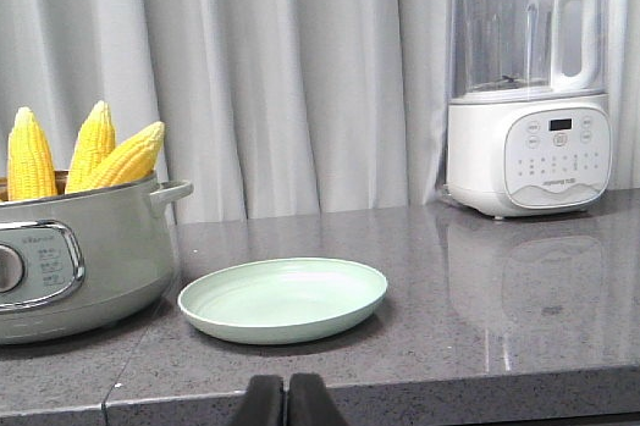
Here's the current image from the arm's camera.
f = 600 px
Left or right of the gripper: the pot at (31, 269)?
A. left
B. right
A
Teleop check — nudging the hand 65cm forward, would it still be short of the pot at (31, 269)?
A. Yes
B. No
B
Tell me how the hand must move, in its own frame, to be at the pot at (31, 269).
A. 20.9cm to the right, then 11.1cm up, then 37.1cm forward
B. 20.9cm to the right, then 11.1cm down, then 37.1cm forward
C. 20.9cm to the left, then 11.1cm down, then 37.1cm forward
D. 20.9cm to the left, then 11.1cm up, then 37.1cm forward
C
